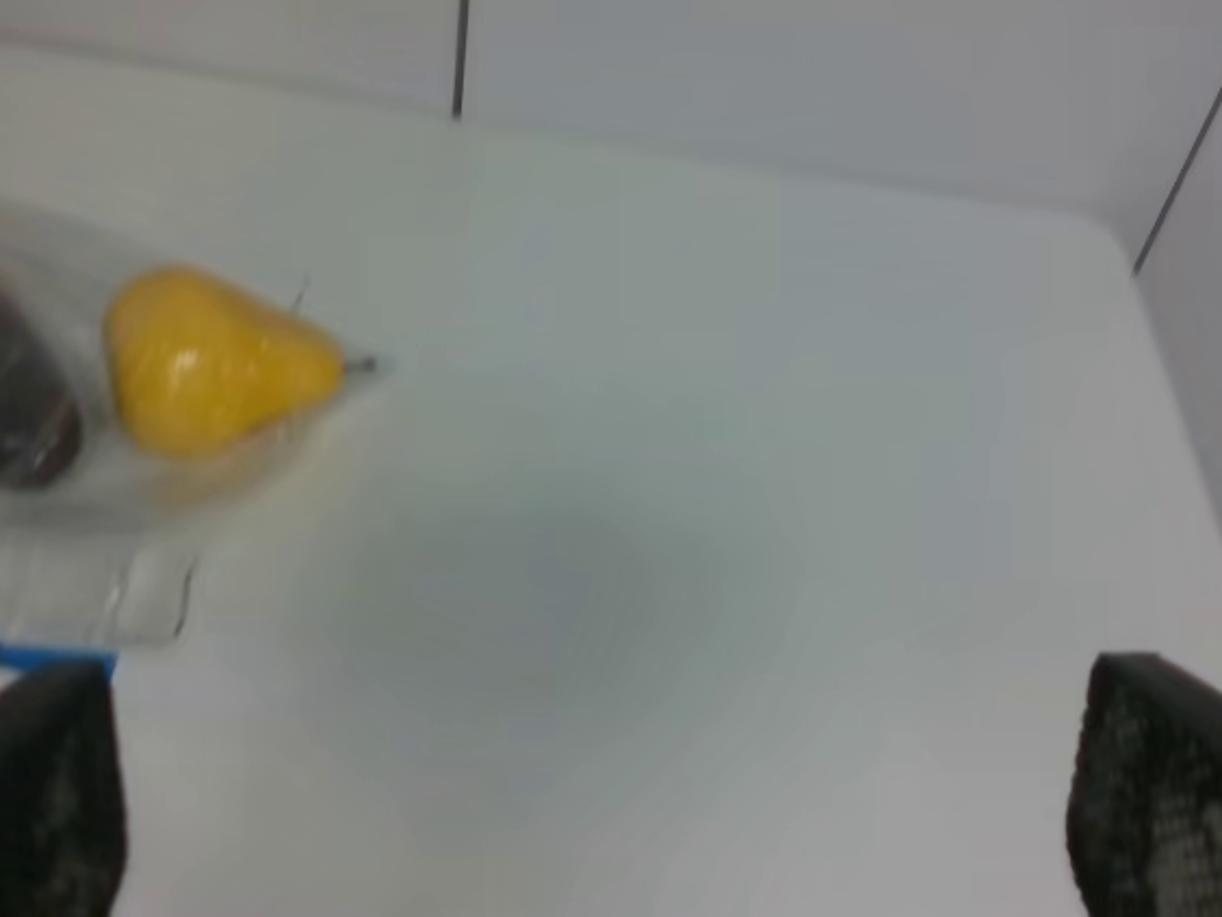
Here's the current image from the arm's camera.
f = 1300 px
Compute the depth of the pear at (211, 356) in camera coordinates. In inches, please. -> 20.2 in
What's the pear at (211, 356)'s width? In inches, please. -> 2.9 in
